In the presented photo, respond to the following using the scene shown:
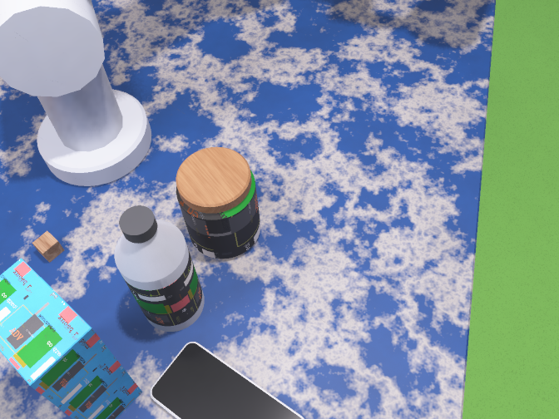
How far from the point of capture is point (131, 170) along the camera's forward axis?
71.9 cm

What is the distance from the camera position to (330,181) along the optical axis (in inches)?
27.64

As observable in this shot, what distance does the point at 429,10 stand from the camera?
86.6cm

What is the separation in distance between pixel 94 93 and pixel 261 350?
1.101 feet

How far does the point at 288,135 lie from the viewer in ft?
2.44

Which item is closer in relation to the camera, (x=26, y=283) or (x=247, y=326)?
(x=26, y=283)

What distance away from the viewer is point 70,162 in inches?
27.22

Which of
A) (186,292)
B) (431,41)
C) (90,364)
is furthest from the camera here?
(431,41)

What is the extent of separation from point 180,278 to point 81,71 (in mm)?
238

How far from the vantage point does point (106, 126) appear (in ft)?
2.25

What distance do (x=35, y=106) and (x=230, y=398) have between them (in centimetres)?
49.9

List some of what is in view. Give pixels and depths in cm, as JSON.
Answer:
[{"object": "cube", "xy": [48, 246], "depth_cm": 64.2}, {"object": "box", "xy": [51, 346], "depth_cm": 42.6}, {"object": "bottle", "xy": [158, 270], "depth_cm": 50.6}]

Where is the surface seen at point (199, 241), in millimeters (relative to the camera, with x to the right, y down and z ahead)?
(-86, 34, 625)

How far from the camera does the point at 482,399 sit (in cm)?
124.3

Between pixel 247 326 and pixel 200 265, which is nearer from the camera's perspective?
pixel 247 326

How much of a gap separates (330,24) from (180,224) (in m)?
0.39

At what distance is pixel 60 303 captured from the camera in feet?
1.46

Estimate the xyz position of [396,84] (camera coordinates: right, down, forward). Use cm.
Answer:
(15.5, -16.6, 78.6)
